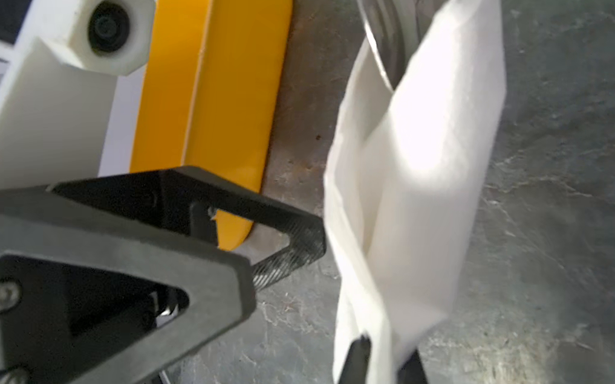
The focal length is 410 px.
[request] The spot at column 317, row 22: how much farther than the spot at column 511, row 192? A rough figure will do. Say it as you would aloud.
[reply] thirteen centimetres
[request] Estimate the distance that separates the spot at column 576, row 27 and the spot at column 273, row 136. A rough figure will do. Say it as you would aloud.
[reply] twenty-three centimetres
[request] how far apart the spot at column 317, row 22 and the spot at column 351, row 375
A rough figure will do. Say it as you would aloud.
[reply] twenty-four centimetres
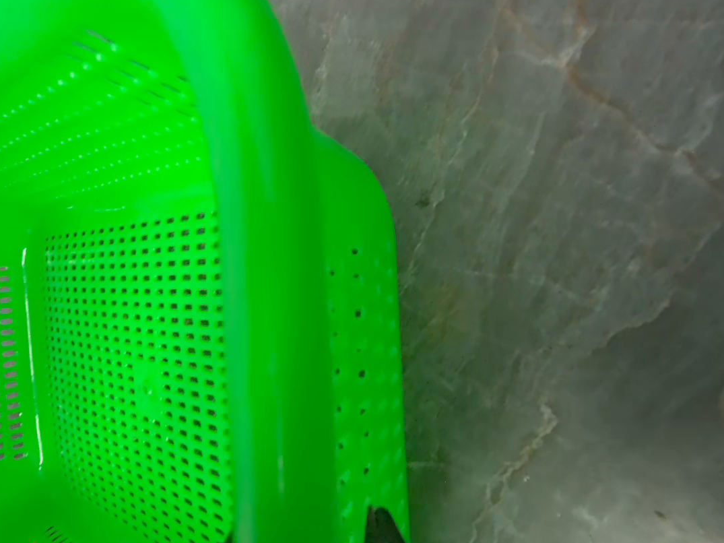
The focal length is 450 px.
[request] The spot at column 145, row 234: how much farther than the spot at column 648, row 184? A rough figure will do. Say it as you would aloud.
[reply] nine centimetres
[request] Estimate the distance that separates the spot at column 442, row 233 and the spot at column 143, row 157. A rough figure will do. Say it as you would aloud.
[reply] twelve centimetres
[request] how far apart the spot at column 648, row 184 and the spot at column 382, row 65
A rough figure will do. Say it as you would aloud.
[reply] eight centimetres
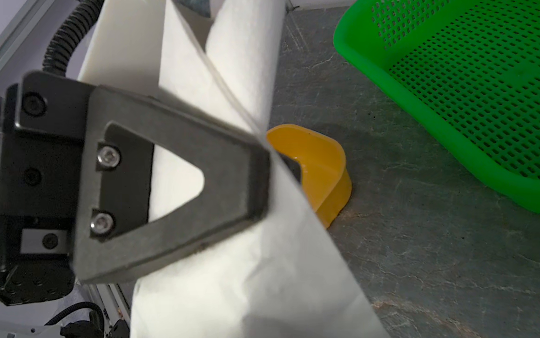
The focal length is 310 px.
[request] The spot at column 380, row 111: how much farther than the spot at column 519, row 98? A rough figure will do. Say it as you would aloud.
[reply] nine centimetres
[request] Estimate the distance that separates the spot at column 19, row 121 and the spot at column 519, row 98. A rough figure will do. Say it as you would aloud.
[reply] forty-eight centimetres
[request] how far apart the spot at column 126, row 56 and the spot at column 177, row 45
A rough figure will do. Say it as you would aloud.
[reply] five centimetres
